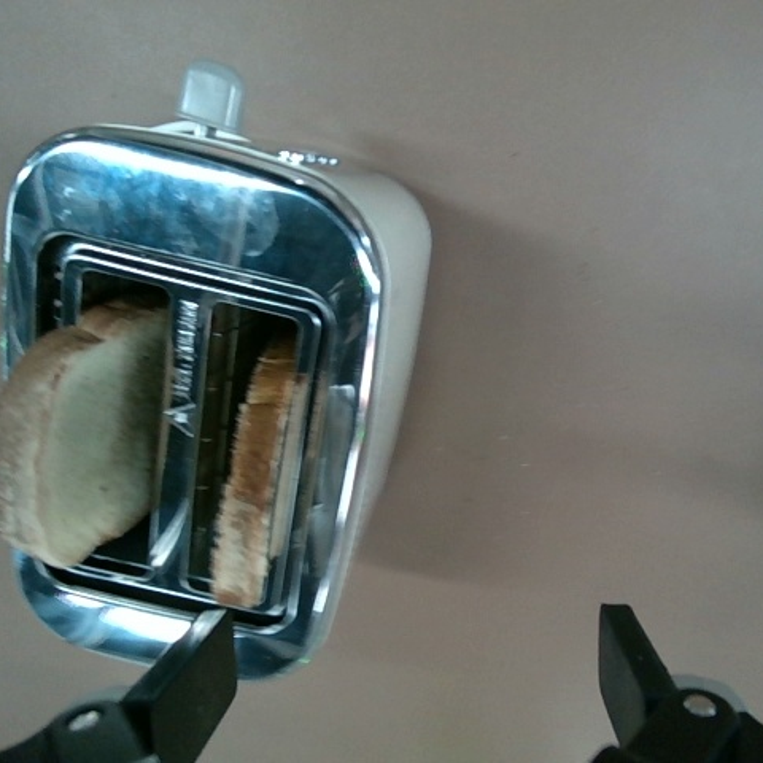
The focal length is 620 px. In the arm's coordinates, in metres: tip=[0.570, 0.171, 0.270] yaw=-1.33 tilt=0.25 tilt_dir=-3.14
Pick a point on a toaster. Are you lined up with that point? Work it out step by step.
Toaster: pixel (255, 239)
Spot straight below the gripper: (467, 346)
Offset right in the picture ≈ -0.068 m
Offset up in the picture ≈ 0.092 m
Picture right, in the arm's axes = (cos(yaw), sin(yaw)) = (cos(-1.33), sin(-1.33)) = (0.238, -0.971)
Picture up, in the arm's axes = (-sin(yaw), cos(yaw)) = (0.971, 0.238)
Move = offset right · picture right + offset up · picture up = -0.068 · (0.238, -0.971) + 0.092 · (0.971, 0.238) = (0.073, 0.088) m
New position = tip + move = (0.570, 0.171) + (0.073, 0.088) = (0.643, 0.259) m
Length of the move = √(0.073² + 0.088²) = 0.114 m
Lined up (within 0.02 m)? 0.114 ≥ 0.02, so no
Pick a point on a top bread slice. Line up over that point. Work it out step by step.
Top bread slice: pixel (75, 425)
Spot straight below the gripper: (467, 346)
Offset right in the picture ≈ -0.137 m
Offset up in the picture ≈ 0.028 m, after correcting for the viewing angle (in raw pixels, the point is below the landing spot)
Picture right, in the arm's axes = (cos(yaw), sin(yaw)) = (cos(-1.33), sin(-1.33)) = (0.238, -0.971)
Picture up, in the arm's axes = (-sin(yaw), cos(yaw)) = (0.971, 0.238)
Move = offset right · picture right + offset up · picture up = -0.137 · (0.238, -0.971) + 0.028 · (0.971, 0.238) = (-0.005, 0.140) m
New position = tip + move = (0.570, 0.171) + (-0.005, 0.140) = (0.565, 0.311) m
Length of the move = √((-0.005)² + 0.140²) = 0.140 m
Already lined up (within 0.02 m)? 0.140 ≥ 0.02, so no
